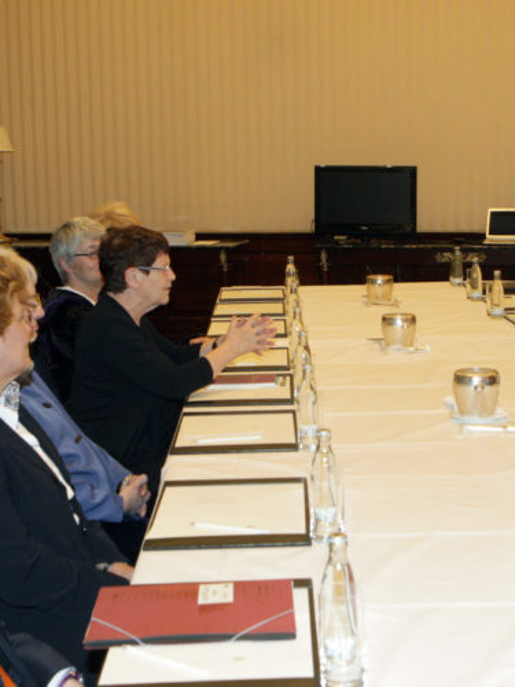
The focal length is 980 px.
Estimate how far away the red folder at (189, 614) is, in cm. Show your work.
Opposite edges: (90, 618), (294, 607)
True size ≈ 28.8 cm
Apparent size = sqrt((294 - 90)^2 + (618 - 607)^2) = 204 px
Distance from the camera = focal length * true size / apparent size = 980 * 28.8 / 204 = 138.4 cm
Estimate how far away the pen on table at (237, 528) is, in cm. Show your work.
Opposite edges: (193, 525), (271, 533)
True size ≈ 14.1 cm
Apparent size = sqrt((271 - 193)^2 + (533 - 525)^2) = 78 px
Distance from the camera = focal length * true size / apparent size = 980 * 14.1 / 78 = 177.2 cm
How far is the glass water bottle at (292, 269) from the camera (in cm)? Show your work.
Opposite edges: (292, 255), (292, 285)
True size ≈ 16.5 cm
Apparent size = 285 - 255 = 30 px
Distance from the camera = focal length * true size / apparent size = 980 * 16.5 / 30 = 539.0 cm
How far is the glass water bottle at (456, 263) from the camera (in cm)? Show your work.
Opposite edges: (456, 245), (456, 285)
True size ≈ 23.6 cm
Apparent size = 285 - 245 = 40 px
Distance from the camera = focal length * true size / apparent size = 980 * 23.6 / 40 = 578.2 cm
